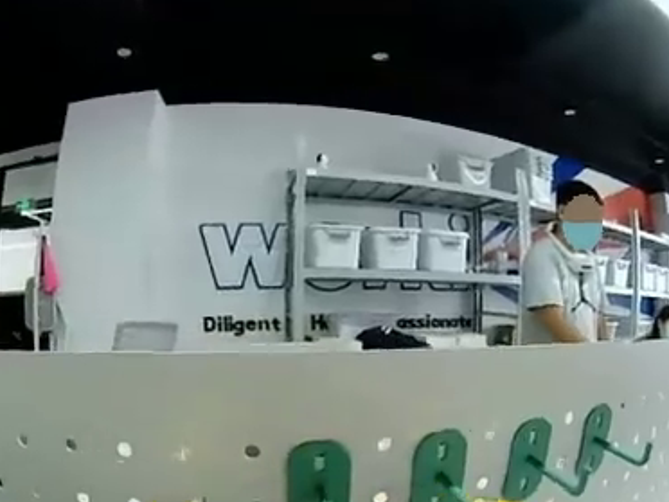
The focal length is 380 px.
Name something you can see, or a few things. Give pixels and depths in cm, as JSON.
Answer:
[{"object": "standing person", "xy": [560, 281], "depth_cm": 134.0}, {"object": "white perforated mounting plate", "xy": [110, 425], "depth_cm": 11.6}]

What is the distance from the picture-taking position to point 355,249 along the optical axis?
2118 millimetres

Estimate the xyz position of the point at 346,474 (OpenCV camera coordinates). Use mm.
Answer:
(5, 86, 129)

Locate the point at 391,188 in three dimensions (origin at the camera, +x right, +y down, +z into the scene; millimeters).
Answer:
(361, -413, 2429)

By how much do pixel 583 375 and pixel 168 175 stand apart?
2.718 m

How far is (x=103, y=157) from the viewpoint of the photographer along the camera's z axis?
228.2cm

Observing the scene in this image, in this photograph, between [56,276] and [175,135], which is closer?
[56,276]

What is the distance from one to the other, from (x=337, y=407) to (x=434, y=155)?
3043mm

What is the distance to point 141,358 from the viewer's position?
12.1cm

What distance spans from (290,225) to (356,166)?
674 mm

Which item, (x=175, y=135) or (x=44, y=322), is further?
(x=175, y=135)

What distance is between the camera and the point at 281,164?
8.755 feet

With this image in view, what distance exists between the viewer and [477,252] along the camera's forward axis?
9.846 ft

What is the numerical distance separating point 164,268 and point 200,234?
0.335 meters

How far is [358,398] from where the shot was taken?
0.439 feet

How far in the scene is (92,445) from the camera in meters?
0.113

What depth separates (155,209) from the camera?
7.925 feet

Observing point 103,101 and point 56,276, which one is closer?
point 56,276
